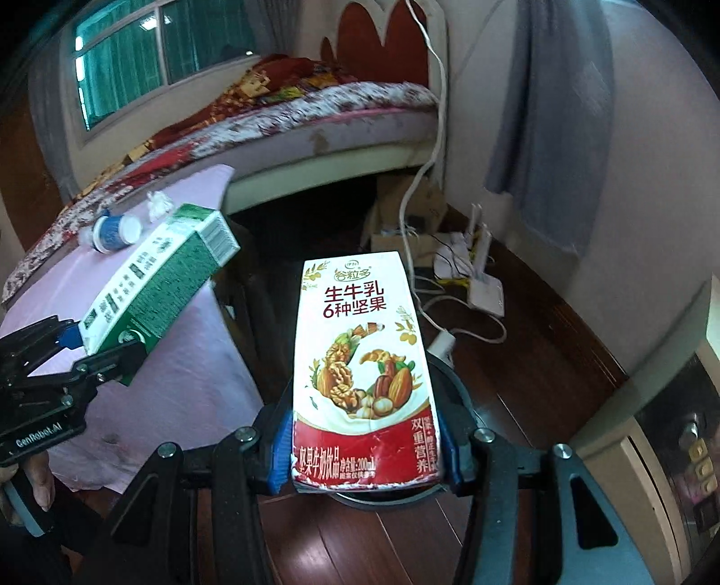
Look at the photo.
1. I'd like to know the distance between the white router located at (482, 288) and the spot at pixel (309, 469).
76.8 centimetres
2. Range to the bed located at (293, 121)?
62.5 centimetres
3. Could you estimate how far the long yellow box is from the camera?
Not in this picture
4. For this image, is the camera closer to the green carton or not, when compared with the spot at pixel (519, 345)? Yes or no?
Yes
